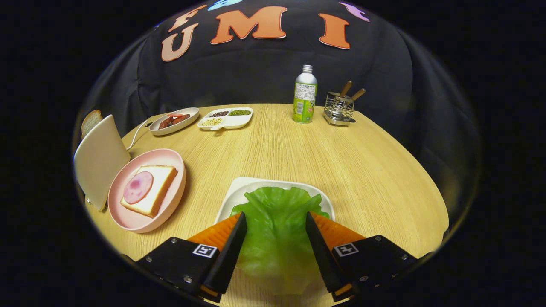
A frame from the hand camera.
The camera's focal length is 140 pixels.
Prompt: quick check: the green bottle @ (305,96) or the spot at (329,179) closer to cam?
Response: The spot at (329,179) is nearer.

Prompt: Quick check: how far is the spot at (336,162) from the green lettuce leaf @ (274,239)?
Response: The distance is about 21.5 cm.

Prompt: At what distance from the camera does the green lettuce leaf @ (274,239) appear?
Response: Roughly 12.2 cm from the viewpoint.

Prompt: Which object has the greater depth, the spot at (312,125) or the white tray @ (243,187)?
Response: The spot at (312,125) is further.

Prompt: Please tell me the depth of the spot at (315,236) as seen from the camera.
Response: Approximately 10.1 cm.

